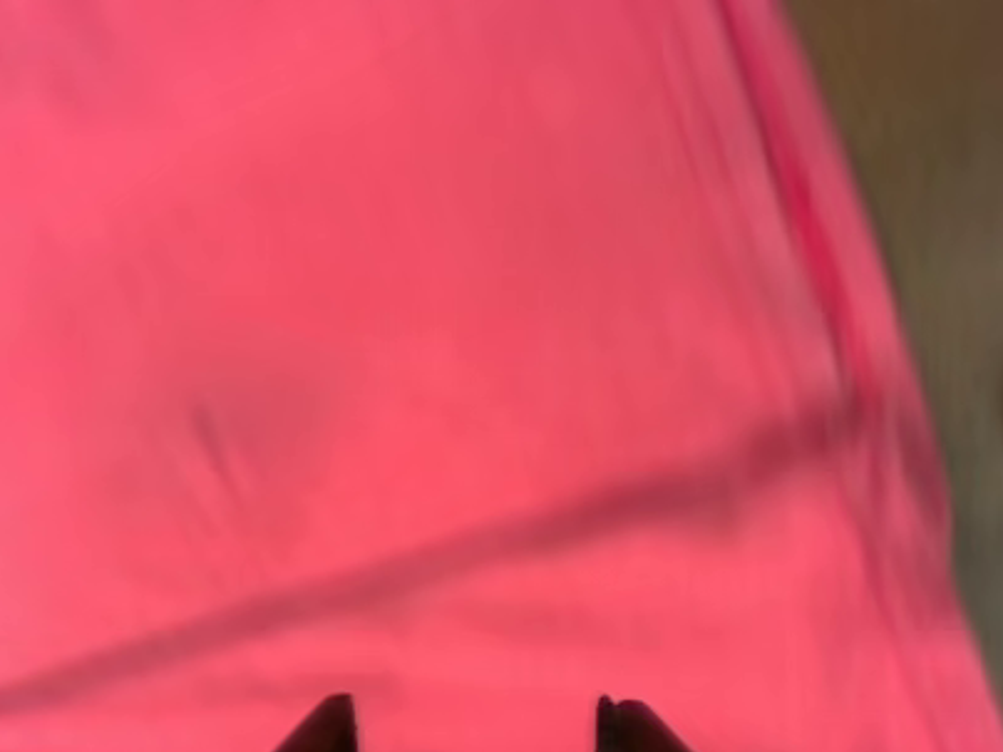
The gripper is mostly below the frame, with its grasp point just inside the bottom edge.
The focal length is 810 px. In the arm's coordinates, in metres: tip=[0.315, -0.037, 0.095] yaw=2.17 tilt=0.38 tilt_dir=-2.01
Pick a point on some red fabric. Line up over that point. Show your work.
Red fabric: pixel (309, 358)
Where the gripper would land: (584, 539)
Offset right in the image ≈ -0.072 m
Offset up in the image ≈ 0.044 m
Image right, in the arm's axes = (cos(yaw), sin(yaw)) = (cos(2.17), sin(2.17)) = (-0.564, 0.826)
Image up, in the arm's axes = (-sin(yaw), cos(yaw)) = (-0.826, -0.564)
Move = offset right × image right + offset up × image up = -0.072 × (-0.564, 0.826) + 0.044 × (-0.826, -0.564) = (0.004, -0.084) m
New position = tip + move = (0.315, -0.037) + (0.004, -0.084) = (0.319, -0.121) m
Distance to move = √(0.004² + (-0.084)²) = 0.084 m
Lined up already (within 0.02 m)? 0.084 ≥ 0.02, so no
